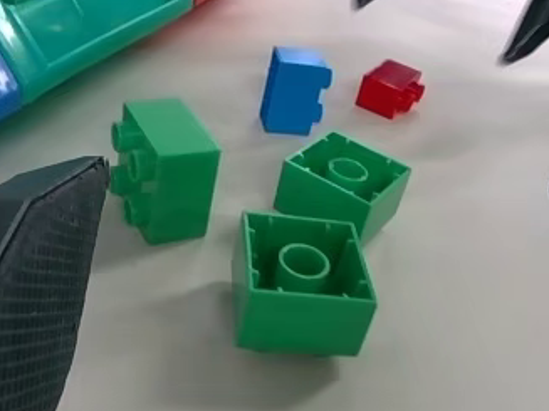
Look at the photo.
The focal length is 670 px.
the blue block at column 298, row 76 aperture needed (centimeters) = 2.2
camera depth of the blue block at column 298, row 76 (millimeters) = 259
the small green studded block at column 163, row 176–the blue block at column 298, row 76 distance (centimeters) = 9.2
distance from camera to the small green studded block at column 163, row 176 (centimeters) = 18.4
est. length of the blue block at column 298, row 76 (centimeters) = 3.4
